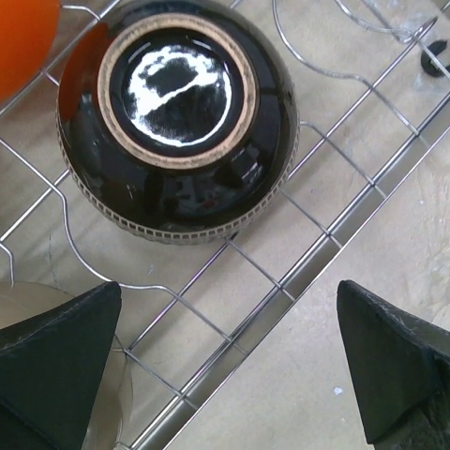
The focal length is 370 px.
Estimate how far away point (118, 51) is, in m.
0.12
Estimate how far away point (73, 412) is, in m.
0.11
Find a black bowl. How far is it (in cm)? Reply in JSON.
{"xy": [178, 112], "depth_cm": 12.4}
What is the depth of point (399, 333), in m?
0.09
